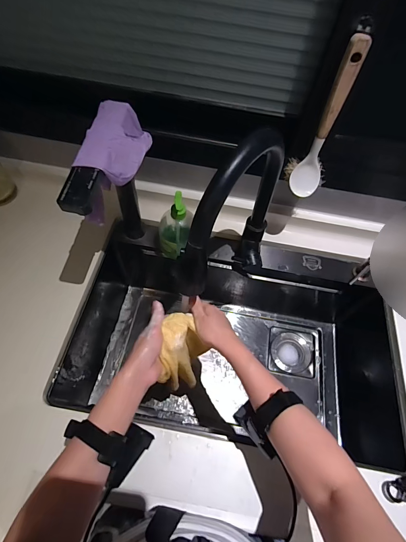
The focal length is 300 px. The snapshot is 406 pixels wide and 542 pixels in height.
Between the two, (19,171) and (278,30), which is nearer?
(278,30)

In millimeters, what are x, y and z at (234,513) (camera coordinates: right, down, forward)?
(47, 368, 452)

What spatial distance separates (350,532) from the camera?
0.265m

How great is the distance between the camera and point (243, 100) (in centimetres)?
58.1

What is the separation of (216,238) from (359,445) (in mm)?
650

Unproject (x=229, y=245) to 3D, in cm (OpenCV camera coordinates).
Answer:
(6.5, -6.2, 71.6)

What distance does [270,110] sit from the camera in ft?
1.854

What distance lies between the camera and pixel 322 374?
0.804 meters

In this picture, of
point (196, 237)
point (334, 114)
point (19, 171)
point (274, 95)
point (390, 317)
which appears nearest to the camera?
point (196, 237)

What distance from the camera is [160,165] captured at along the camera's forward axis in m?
0.717

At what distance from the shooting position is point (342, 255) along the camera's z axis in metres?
0.703

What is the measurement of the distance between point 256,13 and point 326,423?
87.6cm

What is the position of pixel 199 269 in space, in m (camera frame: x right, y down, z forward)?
(-0.005, -0.003, 0.435)

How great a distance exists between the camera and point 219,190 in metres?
0.354

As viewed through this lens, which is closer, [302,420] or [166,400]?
[302,420]

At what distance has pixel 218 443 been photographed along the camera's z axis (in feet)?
1.615

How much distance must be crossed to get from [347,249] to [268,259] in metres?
0.183

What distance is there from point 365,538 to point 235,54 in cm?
72.3

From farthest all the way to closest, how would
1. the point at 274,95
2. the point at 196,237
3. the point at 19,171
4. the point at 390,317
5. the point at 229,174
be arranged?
the point at 19,171 > the point at 390,317 > the point at 274,95 > the point at 196,237 > the point at 229,174

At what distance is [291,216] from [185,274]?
384 mm

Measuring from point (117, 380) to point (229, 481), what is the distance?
24.9cm

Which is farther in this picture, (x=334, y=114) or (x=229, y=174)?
(x=334, y=114)

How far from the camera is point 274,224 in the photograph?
725 mm
